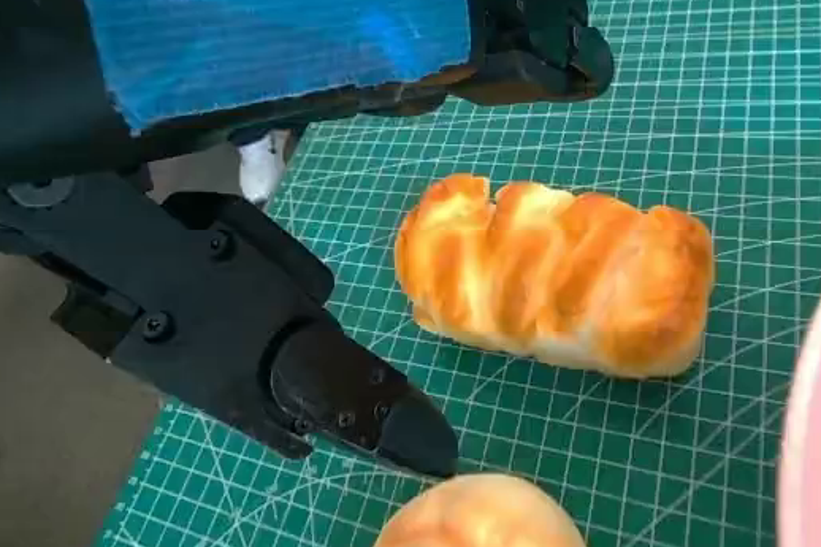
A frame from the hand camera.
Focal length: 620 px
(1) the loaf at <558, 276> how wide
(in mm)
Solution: 59 mm.
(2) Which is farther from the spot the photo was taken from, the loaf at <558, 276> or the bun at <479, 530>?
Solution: The loaf.
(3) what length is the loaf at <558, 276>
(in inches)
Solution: 4.2 in.
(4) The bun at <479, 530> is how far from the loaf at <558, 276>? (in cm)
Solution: 7.5 cm.
